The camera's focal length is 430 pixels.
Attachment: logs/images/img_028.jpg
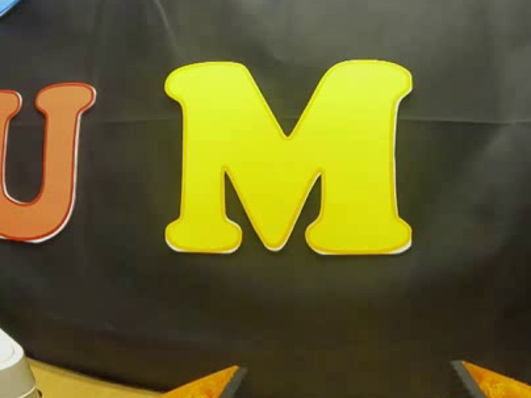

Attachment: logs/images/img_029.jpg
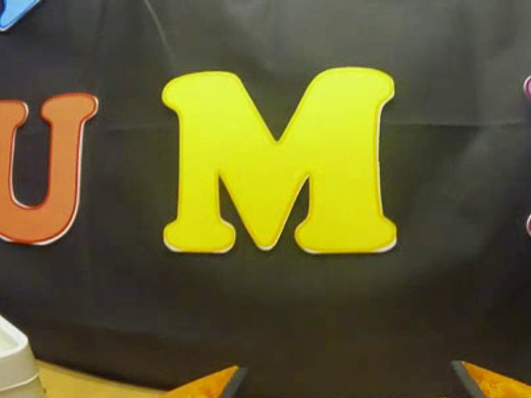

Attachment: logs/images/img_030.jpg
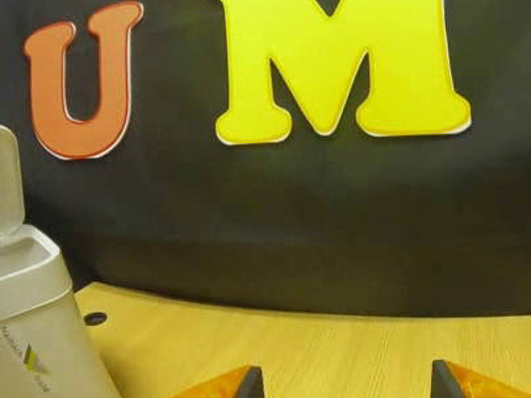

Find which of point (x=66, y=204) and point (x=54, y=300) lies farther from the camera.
Point (x=66, y=204).
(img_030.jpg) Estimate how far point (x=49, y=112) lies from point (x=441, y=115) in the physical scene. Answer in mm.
682 mm.
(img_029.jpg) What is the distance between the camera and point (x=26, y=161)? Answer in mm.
673 mm.
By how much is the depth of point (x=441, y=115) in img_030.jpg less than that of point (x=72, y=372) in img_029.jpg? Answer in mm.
276 mm.
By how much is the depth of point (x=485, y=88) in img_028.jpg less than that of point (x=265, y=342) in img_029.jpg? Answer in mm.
126 mm.
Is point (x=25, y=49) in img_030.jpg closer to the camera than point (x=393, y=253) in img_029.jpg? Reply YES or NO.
NO.
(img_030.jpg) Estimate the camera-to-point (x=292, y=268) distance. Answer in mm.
663 mm.
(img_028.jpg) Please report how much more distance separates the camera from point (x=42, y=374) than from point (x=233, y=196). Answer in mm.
131 mm.
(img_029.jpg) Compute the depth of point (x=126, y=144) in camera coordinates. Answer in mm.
655 mm.
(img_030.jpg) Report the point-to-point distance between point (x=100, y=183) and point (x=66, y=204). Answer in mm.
116 mm.
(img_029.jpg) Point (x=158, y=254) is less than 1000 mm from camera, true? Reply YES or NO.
YES.
